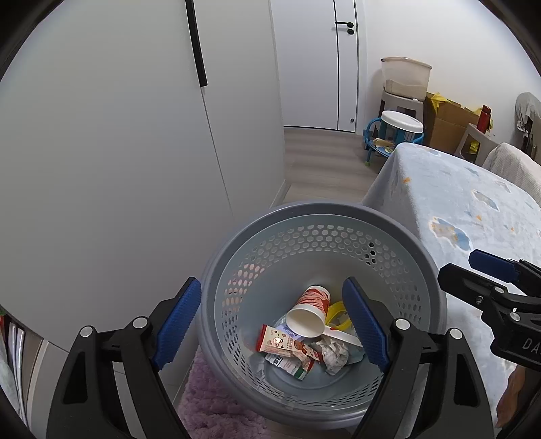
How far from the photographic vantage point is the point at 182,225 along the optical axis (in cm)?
40.4

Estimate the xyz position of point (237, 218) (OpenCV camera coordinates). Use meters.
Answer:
(-0.106, -0.035, 0.638)

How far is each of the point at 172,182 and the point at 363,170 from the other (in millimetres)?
1191

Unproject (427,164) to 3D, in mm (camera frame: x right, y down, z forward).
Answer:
(368, -157, 373)

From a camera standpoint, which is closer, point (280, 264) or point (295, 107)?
point (280, 264)

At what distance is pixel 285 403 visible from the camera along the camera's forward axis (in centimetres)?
12.8

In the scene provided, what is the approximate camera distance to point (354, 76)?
1229 mm

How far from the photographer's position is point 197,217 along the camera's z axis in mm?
449

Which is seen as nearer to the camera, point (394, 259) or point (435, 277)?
point (435, 277)

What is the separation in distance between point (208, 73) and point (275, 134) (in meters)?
0.487

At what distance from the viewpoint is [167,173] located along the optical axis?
0.337m

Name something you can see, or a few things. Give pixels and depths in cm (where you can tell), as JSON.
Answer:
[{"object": "stool", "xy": [402, 123], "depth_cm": 82.8}, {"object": "snack wrapper", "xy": [284, 341], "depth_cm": 31.1}, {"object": "light blue blanket", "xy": [456, 203]}, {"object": "yellow lid", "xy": [335, 312], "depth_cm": 37.8}, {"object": "purple rug", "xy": [210, 405]}, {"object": "grey perforated waste basket", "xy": [321, 209], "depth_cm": 27.9}]

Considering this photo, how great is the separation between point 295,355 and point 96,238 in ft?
1.173

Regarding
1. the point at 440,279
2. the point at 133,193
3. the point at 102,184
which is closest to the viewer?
the point at 440,279

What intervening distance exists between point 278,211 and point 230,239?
0.246 ft

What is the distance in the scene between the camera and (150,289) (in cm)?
33.7

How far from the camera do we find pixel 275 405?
0.378 feet

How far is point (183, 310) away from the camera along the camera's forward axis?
0.086 m
